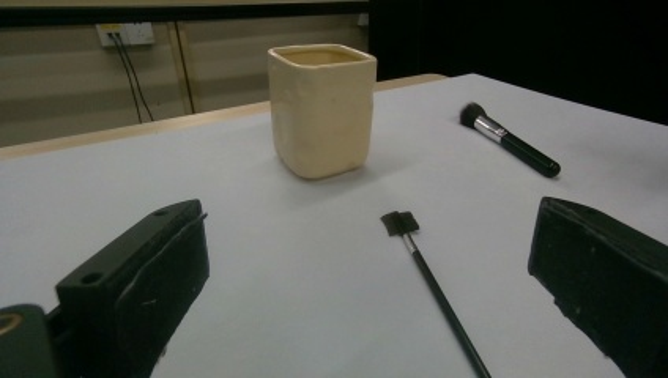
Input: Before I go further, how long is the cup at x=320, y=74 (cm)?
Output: 13.4
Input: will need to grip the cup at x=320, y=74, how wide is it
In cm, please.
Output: 9.5
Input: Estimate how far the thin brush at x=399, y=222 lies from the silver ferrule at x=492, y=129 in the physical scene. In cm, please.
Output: 22.4
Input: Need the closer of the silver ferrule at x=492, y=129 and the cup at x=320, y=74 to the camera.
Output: cup
